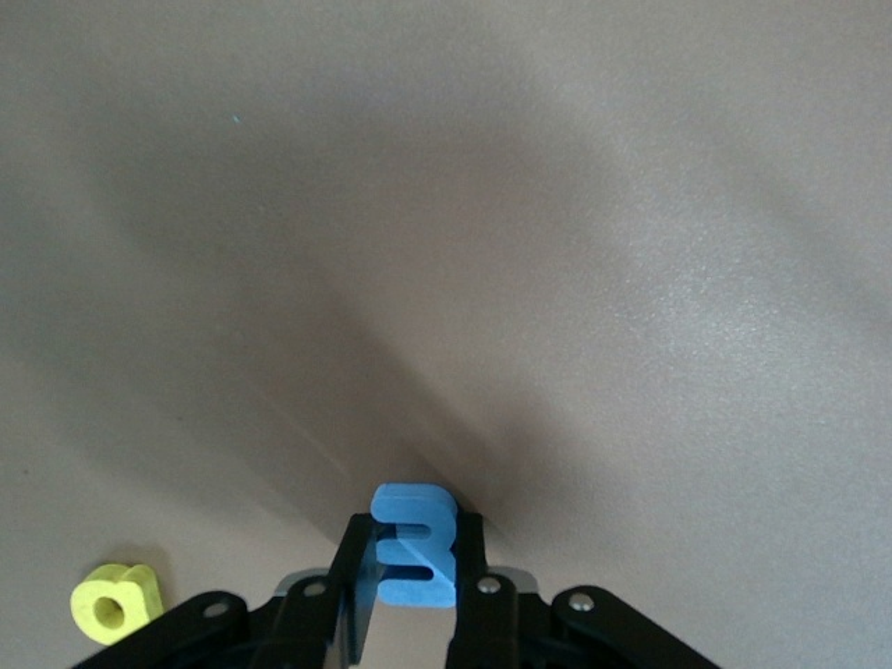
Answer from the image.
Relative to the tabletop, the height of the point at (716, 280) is zero millimetres.
